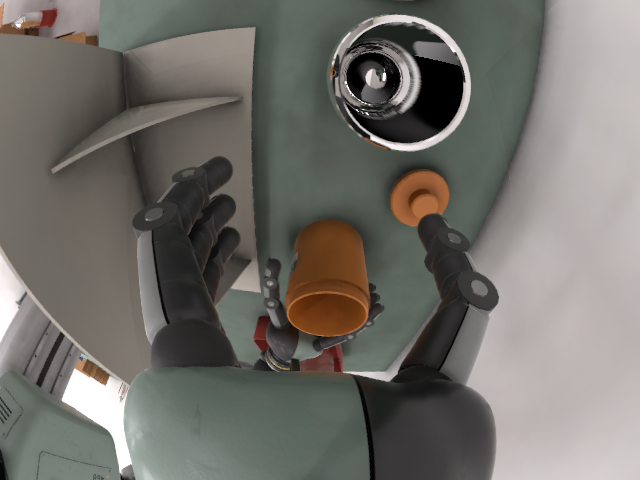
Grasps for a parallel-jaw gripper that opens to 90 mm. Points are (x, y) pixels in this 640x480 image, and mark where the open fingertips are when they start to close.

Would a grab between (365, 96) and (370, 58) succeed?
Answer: No

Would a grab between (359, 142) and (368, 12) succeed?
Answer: Yes

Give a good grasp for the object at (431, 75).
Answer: [[364, 116], [371, 38]]

